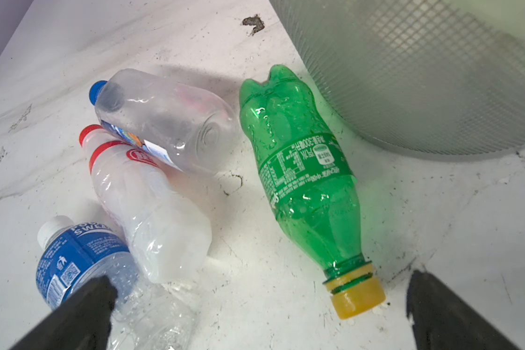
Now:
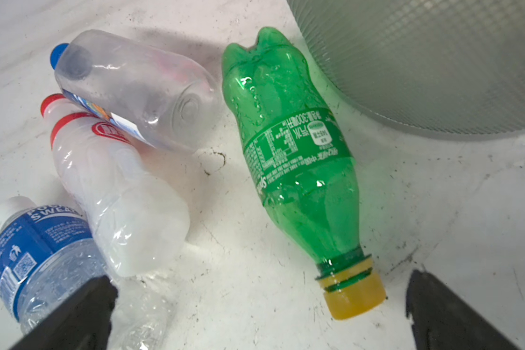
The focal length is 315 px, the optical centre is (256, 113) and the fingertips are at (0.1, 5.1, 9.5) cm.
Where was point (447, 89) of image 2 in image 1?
[428, 116]
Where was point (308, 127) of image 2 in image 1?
[314, 149]
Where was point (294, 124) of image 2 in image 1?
[301, 147]
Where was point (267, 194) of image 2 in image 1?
[279, 208]
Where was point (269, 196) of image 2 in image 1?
[281, 210]
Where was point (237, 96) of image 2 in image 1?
[253, 124]
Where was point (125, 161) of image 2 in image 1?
[155, 183]
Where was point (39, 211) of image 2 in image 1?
[81, 227]
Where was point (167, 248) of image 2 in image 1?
[192, 260]
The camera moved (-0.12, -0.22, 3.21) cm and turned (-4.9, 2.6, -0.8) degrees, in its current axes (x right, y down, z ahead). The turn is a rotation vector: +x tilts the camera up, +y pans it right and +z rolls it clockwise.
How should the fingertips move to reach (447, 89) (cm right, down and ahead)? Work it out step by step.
Match in image 1: (428, 116)
Lens distortion: small
With the camera's turn undone = (428, 116) rotated by (4.9, -2.6, 0.8) degrees = (410, 92)
Shift in x = 410 - 447 = -37 px
Pixels from centre = 410 - 256 = 154 px
Depth = (focal length * move right - pixels from centre * move ahead) / shift = (315 * (-0.12) - 154 * 3.21) / (-37) = (-37.8 - 494.34) / (-37) = -532.14 / (-37) = 14.4 cm
Right of the camera = (x - centre x) * depth / focal length = (447 - 256) * 14.4 / 315 = 8.7 cm
Down from the camera = (y - centre y) * depth / focal length = (89 - 113) * 14.4 / 315 = -1.1 cm
From the fingertips = (right, down, depth) - fingertips = (8.7, -1.1, 14.4) - (0.1, 5.1, 9.5) = (8.6, -6.2, 4.9) cm
Between the fingers? no
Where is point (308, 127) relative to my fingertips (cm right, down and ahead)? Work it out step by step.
Match in image 1: (314, 149)
Lens distortion: small
With the camera's turn undone = (314, 149) rotated by (4.9, -2.6, 0.8) degrees = (299, 122)
Shift in x = 299 - 308 = -9 px, too small to triangulate
Depth ≈ 17.2 cm
Right of the camera = (x - centre x) * depth / focal length = (308 - 256) * 17.2 / 315 = 2.8 cm
Down from the camera = (y - centre y) * depth / focal length = (127 - 113) * 17.2 / 315 = 0.8 cm
From the fingertips = (right, down, depth) - fingertips = (2.8, 0.8, 17.2) - (0.1, 5.1, 9.5) = (2.7, -4.3, 7.7) cm
Between the fingers? no
